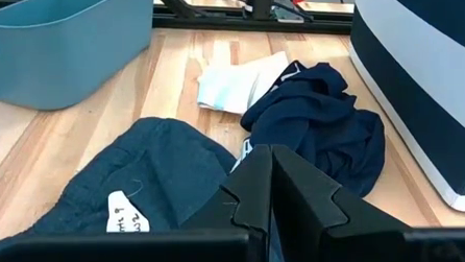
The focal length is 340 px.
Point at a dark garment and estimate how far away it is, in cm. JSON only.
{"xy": [303, 117], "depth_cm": 32.3}
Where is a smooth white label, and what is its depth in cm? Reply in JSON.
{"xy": [127, 220], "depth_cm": 27.3}
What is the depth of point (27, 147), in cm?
36.0
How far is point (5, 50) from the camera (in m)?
0.346
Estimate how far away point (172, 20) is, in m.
0.628
